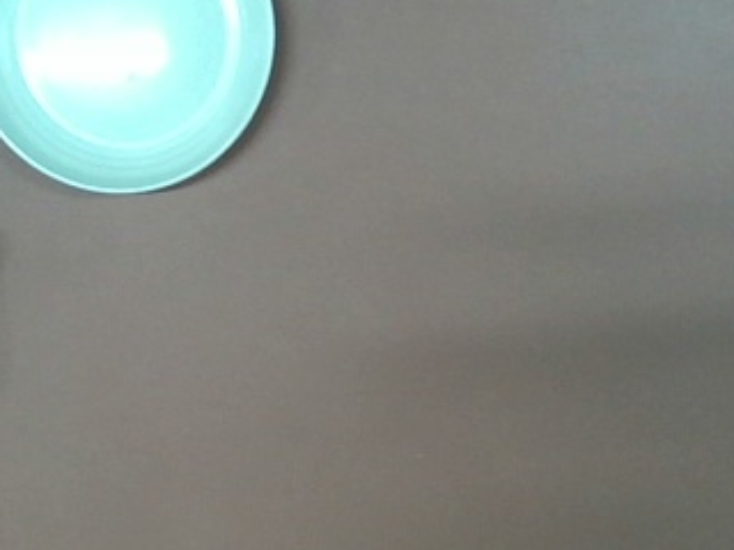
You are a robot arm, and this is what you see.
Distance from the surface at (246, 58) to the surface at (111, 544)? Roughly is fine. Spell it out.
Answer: thirty-six centimetres
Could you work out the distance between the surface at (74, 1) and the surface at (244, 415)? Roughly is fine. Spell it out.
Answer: thirty centimetres
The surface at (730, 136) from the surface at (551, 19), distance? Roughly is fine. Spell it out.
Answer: fourteen centimetres
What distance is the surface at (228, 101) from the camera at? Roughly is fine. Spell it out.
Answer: fifty-seven centimetres
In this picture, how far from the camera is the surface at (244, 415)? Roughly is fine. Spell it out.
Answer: sixty-two centimetres
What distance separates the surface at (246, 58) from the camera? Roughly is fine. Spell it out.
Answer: fifty-seven centimetres
